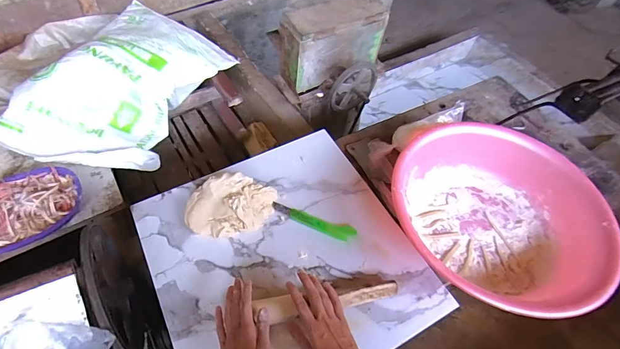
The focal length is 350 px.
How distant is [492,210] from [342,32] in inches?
27.00

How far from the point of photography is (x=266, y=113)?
1.304 metres

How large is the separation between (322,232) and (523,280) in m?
0.422

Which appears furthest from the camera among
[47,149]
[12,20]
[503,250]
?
[12,20]

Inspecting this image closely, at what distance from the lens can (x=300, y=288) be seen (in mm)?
622

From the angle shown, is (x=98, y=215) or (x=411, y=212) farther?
(x=98, y=215)

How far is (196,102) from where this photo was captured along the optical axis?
1.306 meters

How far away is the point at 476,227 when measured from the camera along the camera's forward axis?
0.813m

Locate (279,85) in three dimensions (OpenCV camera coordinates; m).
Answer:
(-0.115, -0.330, 1.283)

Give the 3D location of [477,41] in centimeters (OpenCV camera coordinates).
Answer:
(111.0, -88.8, 238.2)

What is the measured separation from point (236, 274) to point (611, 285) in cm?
67.4

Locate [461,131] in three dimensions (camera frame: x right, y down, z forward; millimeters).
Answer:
(353, -102, 838)

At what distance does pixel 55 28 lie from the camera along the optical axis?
4.245ft

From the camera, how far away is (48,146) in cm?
95.2

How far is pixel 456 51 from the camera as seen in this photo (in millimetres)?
2389

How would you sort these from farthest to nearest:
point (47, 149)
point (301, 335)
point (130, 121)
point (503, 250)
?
1. point (130, 121)
2. point (47, 149)
3. point (503, 250)
4. point (301, 335)

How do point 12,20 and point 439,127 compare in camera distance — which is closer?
point 439,127

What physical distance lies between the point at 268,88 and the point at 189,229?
0.747 meters

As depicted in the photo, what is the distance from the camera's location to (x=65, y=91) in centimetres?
97.9

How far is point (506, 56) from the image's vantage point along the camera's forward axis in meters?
2.351

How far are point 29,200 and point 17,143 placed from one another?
0.194m

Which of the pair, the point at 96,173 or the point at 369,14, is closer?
the point at 96,173

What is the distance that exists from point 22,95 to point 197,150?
555mm
